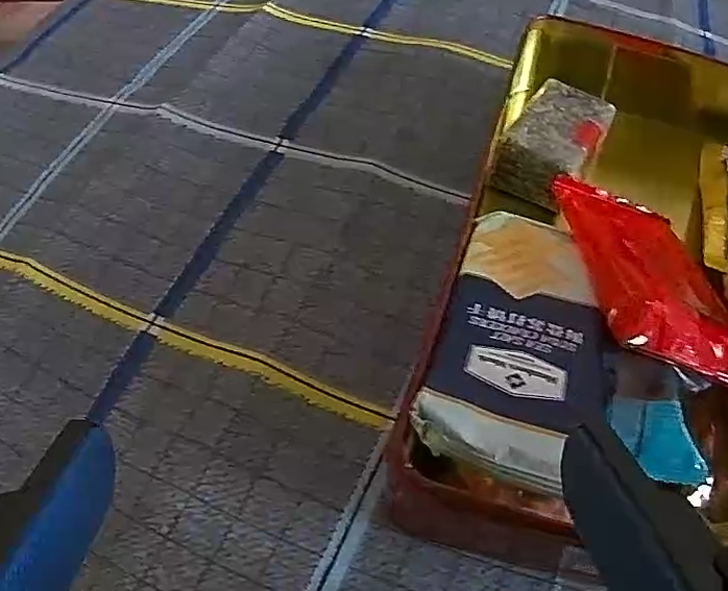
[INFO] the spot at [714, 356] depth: 183mm
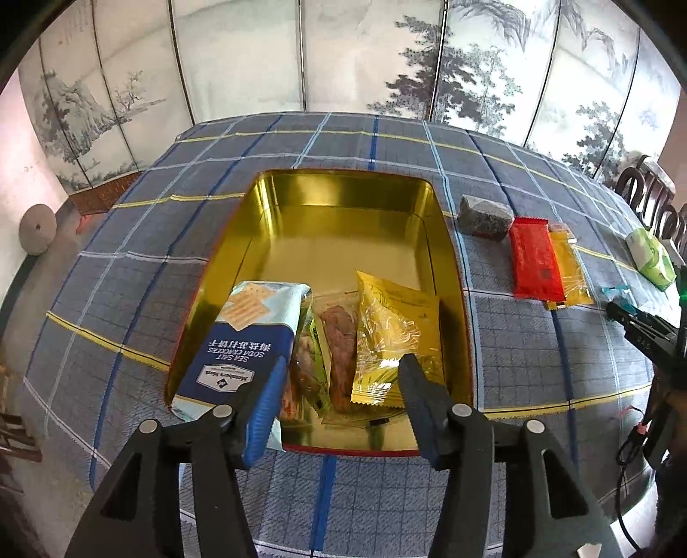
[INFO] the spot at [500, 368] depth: 181mm
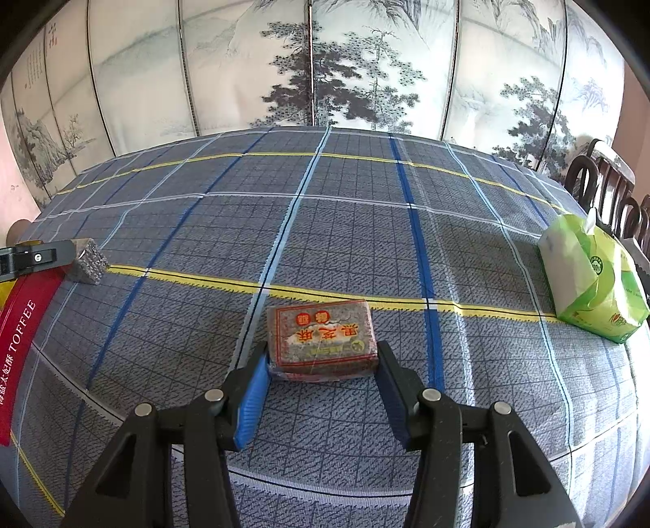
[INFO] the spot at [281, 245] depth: 179mm
